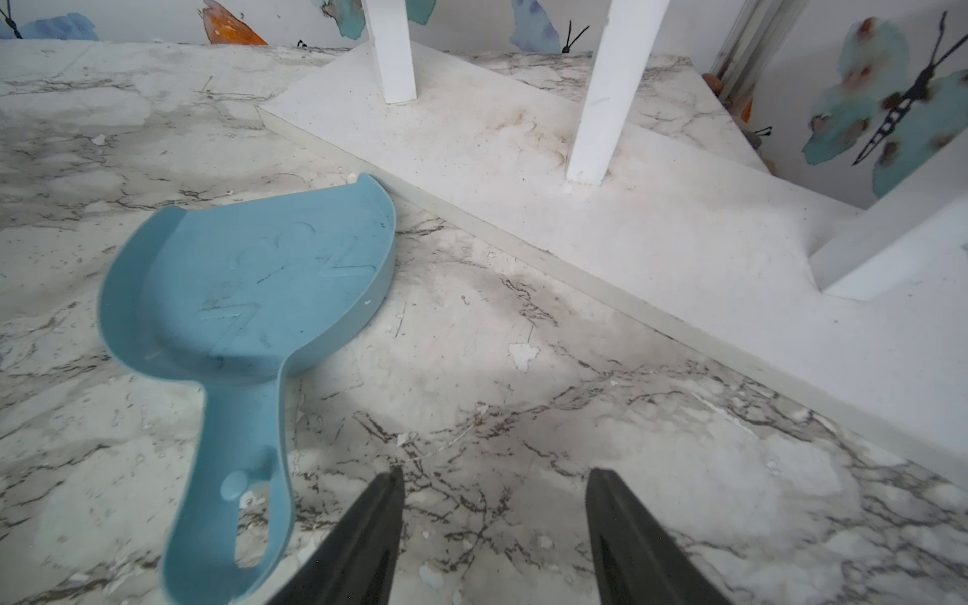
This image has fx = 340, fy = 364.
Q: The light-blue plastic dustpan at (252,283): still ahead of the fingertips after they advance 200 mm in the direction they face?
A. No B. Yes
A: A
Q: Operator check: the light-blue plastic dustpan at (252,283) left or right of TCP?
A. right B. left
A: B
